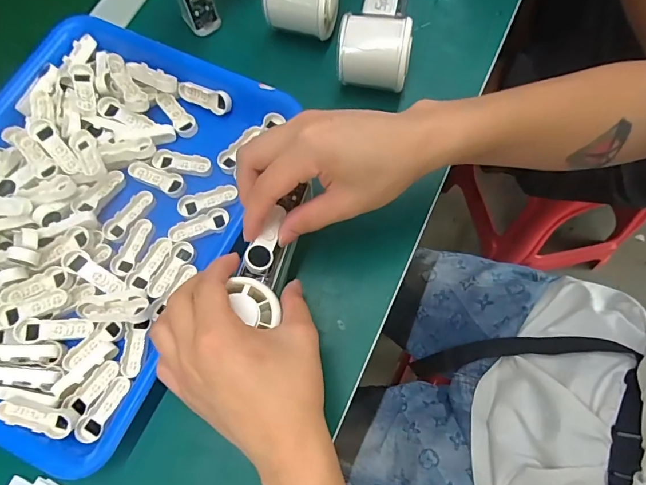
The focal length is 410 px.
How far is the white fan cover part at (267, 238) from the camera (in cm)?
28.9
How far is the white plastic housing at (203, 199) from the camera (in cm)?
34.7
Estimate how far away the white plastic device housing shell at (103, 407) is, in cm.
30.4
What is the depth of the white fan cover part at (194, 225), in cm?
34.2
